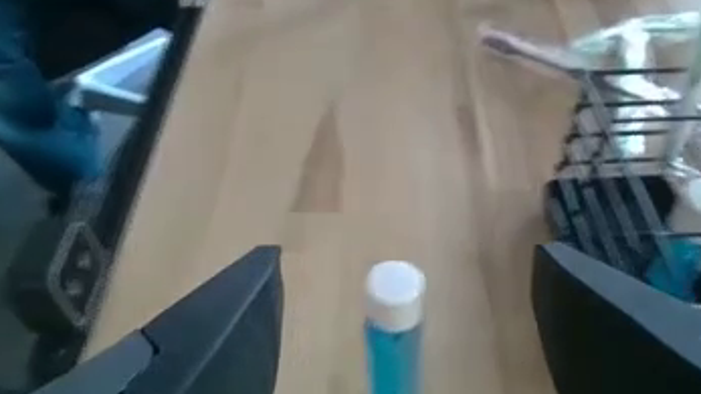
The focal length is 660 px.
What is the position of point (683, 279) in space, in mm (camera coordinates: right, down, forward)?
(151, 37, 296)

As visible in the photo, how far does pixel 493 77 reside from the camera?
49.8 cm

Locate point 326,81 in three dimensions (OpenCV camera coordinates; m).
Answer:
(-0.018, -0.089, 0.501)

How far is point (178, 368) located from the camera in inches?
2.58

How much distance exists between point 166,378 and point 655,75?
1.667ft

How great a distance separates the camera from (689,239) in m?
0.281

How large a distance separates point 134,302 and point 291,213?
106mm

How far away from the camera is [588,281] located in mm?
88

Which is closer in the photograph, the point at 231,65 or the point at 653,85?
the point at 653,85

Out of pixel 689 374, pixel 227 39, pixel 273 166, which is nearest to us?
pixel 689 374

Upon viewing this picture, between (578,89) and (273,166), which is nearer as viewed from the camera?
(273,166)

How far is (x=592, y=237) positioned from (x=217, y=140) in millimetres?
255

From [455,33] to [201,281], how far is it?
0.991ft

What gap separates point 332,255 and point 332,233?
0.056 feet

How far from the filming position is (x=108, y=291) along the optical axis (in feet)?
1.232

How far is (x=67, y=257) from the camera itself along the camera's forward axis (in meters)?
0.331

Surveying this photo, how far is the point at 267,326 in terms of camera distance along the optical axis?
9.2cm

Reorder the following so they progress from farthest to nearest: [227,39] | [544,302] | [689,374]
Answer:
[227,39] > [544,302] > [689,374]

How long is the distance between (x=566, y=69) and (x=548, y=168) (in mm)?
104

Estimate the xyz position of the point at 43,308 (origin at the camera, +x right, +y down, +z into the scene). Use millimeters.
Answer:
(-150, 54, 324)

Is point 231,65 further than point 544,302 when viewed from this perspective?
Yes

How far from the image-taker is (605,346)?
8.2 cm

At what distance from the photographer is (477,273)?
37.8 cm
